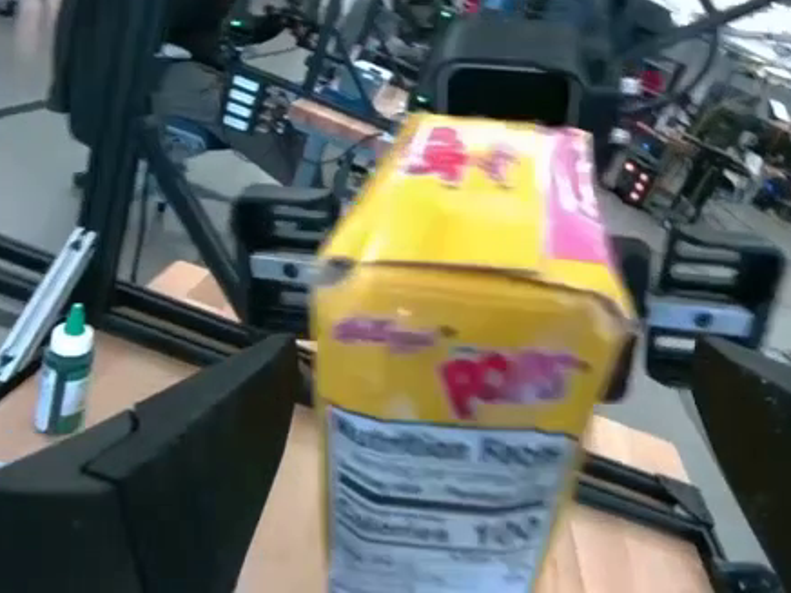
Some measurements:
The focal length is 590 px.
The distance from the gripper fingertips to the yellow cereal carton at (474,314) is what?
About 1.5 inches.
